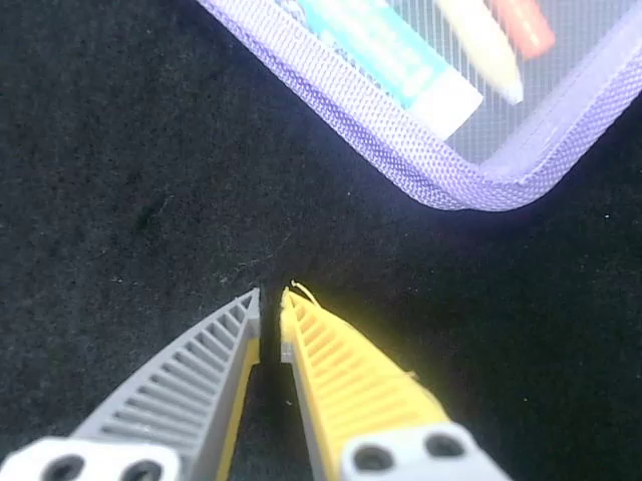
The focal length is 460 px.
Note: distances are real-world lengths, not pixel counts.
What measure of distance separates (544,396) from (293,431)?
0.075m

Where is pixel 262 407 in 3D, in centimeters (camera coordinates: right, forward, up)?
(-1.4, 13.5, -5.1)

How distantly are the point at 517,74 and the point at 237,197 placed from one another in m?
0.092

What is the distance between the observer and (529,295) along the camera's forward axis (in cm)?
13.8

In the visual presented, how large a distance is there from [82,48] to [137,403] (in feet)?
0.363

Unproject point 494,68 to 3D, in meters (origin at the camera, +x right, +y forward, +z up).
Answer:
(0.055, 0.137, 0.050)

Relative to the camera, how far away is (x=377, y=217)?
139 millimetres

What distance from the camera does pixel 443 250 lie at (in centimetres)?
13.8

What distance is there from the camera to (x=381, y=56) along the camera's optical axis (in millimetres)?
136

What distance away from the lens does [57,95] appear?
14.0 centimetres

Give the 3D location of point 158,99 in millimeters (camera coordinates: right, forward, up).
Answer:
(-46, 140, 41)

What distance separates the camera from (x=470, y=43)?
13.7 cm

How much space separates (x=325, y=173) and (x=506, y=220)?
57 mm

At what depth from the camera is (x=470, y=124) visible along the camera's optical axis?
0.136 meters

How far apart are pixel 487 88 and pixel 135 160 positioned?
0.353 feet

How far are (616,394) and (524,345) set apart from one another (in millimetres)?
32

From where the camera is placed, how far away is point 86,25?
0.141m

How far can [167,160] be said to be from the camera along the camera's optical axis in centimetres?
13.9
